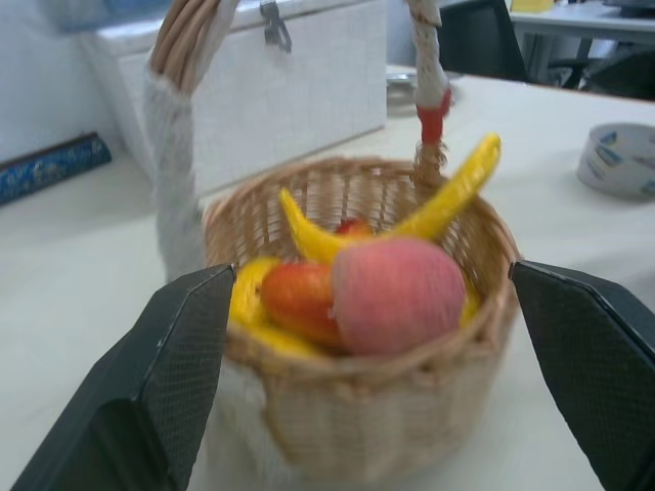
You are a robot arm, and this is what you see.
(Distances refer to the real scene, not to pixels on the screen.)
The Euclidean distance from the point at [407, 177] to the point at [91, 17] measures 372 millimeters.
The point at [337, 281] lies at roughly 181 millimeters from the camera.
The point at [26, 172] has a depth from the camera of 516 millimeters.
The camera sees the point at [407, 177] at a depth of 289 millimeters.
